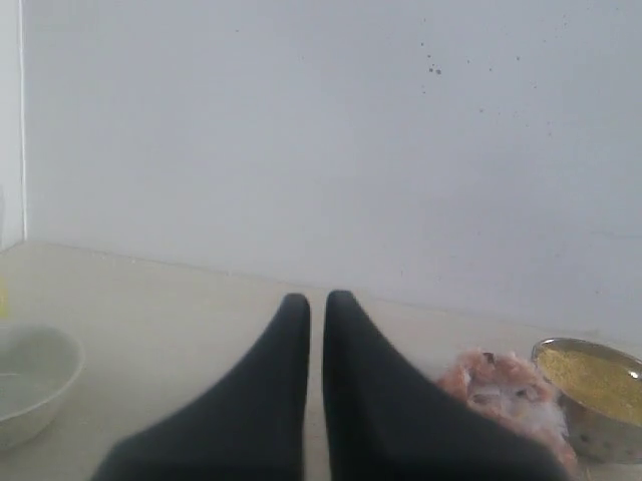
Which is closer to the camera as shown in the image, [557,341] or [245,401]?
[245,401]

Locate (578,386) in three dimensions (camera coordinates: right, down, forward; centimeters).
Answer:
(25.6, 16.6, 49.4)

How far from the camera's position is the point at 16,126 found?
67.5 centimetres

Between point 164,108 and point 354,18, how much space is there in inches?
10.69

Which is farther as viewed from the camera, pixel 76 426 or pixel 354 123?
pixel 354 123

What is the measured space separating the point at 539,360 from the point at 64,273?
1.924 feet

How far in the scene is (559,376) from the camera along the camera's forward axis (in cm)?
49.9

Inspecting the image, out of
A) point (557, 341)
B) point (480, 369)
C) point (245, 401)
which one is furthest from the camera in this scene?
point (557, 341)

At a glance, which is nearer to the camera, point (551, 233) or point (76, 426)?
point (76, 426)

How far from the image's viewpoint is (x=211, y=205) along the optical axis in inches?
27.30

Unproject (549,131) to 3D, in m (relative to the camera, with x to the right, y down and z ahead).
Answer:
(0.285, -0.107, 0.616)

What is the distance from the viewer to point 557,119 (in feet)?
2.00

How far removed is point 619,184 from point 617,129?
7.1 cm

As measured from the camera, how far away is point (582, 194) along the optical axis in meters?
0.64

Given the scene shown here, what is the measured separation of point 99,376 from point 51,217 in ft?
1.13

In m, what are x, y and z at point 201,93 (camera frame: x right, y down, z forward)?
(-0.153, -0.162, 0.643)

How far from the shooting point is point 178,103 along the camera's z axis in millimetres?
650

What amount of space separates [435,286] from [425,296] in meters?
0.02

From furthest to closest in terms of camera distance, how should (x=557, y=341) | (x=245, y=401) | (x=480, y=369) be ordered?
(x=557, y=341) > (x=480, y=369) > (x=245, y=401)

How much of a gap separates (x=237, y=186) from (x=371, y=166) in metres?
0.19

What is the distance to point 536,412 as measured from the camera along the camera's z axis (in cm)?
36.5

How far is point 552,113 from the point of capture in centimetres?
60.9

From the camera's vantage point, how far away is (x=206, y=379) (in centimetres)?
49.0
